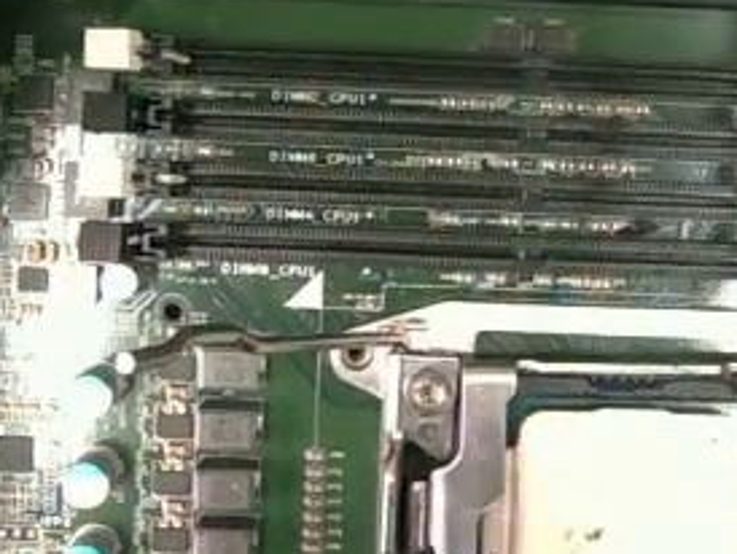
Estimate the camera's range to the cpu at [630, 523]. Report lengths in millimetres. I'd estimate 186 millimetres.
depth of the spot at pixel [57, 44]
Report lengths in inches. 7.3 inches.
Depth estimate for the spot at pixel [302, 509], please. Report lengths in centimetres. I'd say 19.3 centimetres.
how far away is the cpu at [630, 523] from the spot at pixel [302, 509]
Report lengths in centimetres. About 5.7 centimetres apart.
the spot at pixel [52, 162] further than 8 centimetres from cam yes
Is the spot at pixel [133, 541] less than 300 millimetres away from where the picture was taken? yes
